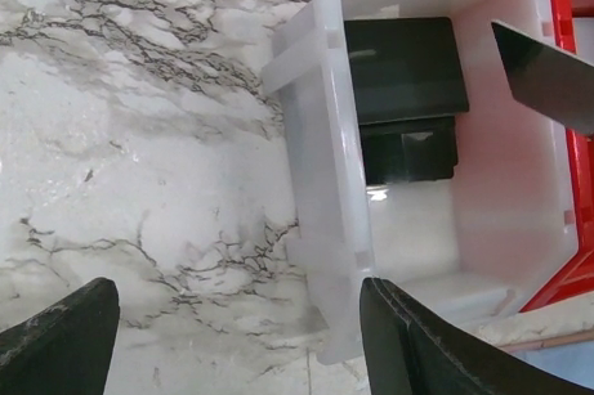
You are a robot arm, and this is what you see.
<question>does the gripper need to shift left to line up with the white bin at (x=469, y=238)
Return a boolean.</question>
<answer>false</answer>
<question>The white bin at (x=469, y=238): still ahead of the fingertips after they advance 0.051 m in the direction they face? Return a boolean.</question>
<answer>true</answer>
